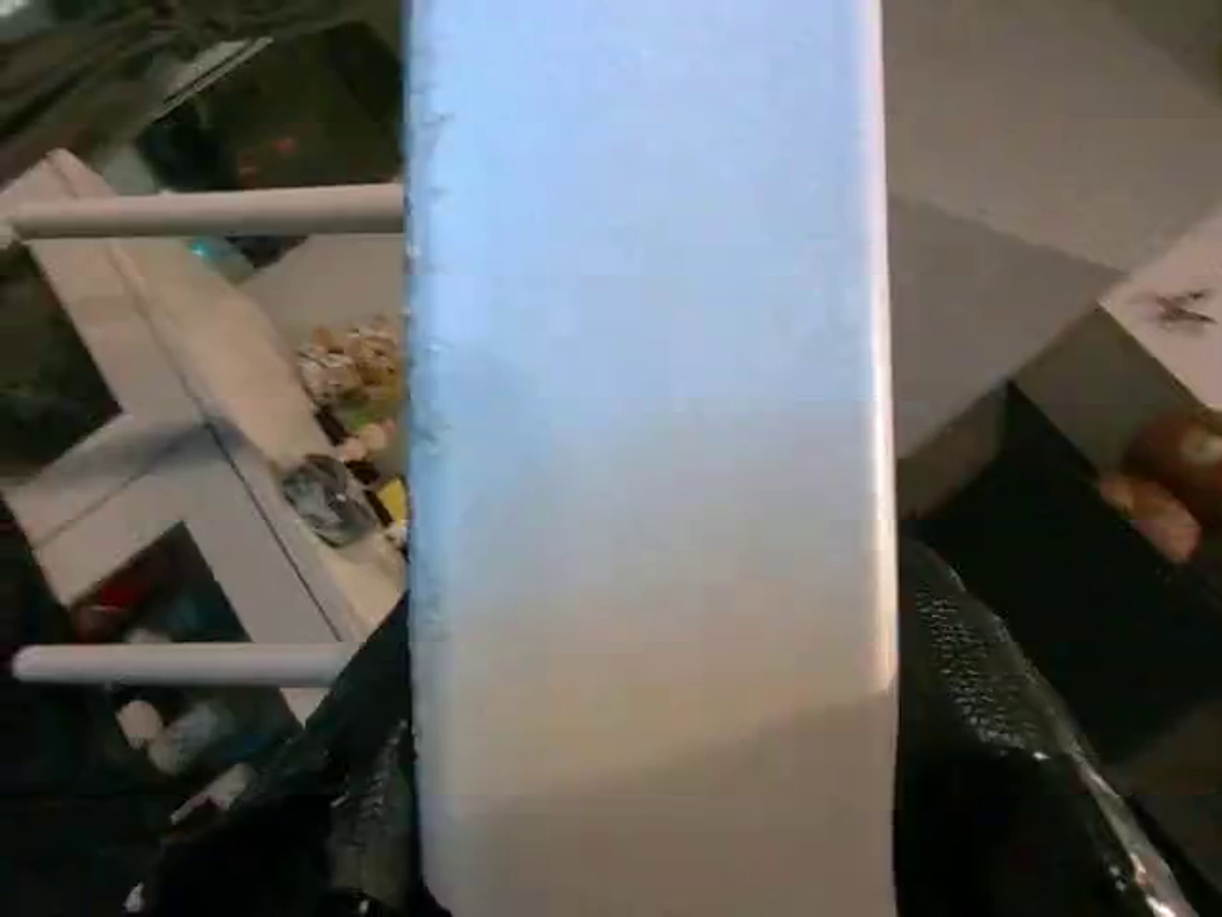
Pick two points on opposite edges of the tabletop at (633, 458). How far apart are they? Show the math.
True span ≈ 4.4 cm
Edges: (411, 460), (892, 456)
Span in the image = √((892 - 411)² + (460 - 456)²) = 481 px
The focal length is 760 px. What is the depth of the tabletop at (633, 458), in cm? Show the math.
Distance from the camera = focal length · true span / span in the image = 760 · 4.4 / 481 = 7.0 cm
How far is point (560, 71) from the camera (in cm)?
6.7
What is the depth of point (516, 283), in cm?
6.7
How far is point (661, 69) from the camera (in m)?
0.066
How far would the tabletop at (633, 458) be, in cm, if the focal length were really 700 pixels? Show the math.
Distance from the camera = focal length · true span / span in the image = 700 · 4.4 / 481 = 6.4 cm
